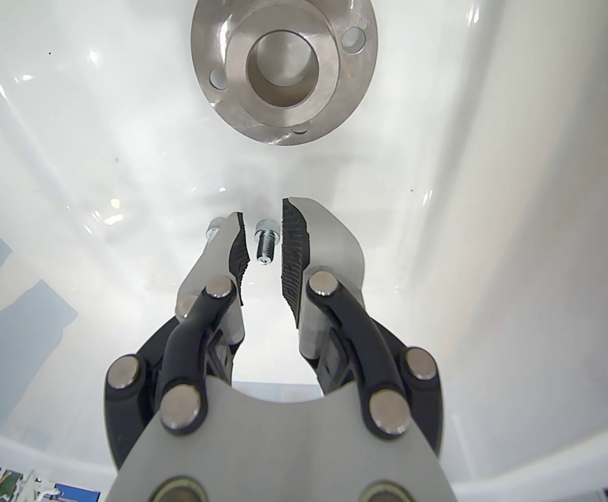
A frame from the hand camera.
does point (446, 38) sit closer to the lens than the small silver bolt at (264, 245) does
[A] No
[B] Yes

B

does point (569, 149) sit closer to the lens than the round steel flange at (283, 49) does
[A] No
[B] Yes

A

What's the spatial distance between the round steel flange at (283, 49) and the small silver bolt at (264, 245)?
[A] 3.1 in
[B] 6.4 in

A

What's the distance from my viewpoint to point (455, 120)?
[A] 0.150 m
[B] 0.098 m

B

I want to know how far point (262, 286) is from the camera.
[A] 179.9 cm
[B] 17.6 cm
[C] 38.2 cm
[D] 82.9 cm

B

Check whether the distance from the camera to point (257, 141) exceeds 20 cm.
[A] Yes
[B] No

B

